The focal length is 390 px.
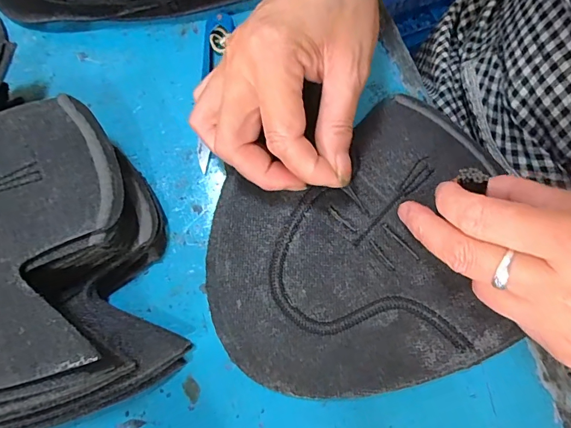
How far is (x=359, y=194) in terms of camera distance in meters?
0.225

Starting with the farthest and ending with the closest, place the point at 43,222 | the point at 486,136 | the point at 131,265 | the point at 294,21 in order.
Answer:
1. the point at 486,136
2. the point at 131,265
3. the point at 43,222
4. the point at 294,21

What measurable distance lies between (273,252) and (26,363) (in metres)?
0.120

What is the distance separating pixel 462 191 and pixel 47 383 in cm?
20.0

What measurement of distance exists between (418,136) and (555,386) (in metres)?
0.154

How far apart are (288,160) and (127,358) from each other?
0.415 feet

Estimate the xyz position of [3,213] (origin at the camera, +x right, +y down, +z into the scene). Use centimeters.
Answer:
(-13.7, 0.0, 20.6)

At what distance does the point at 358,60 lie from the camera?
0.641 ft

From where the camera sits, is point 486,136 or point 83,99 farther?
point 486,136

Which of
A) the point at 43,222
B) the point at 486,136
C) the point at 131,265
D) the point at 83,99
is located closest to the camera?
the point at 43,222

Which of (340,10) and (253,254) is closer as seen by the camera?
(340,10)

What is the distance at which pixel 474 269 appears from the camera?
0.550ft

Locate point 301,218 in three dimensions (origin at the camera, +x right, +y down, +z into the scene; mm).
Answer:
(10, 3, 225)

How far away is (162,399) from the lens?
216 millimetres

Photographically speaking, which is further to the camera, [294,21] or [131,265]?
[131,265]

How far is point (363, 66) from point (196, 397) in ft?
0.634

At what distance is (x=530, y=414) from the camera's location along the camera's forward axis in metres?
0.192

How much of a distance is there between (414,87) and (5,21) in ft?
0.936

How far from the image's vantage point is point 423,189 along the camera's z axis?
0.222 m

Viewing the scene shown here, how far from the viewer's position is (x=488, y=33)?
34.4 centimetres

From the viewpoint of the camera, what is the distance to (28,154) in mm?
218

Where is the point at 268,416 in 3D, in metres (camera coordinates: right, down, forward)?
(-0.008, 0.105, 0.207)

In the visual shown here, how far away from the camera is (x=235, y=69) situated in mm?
198
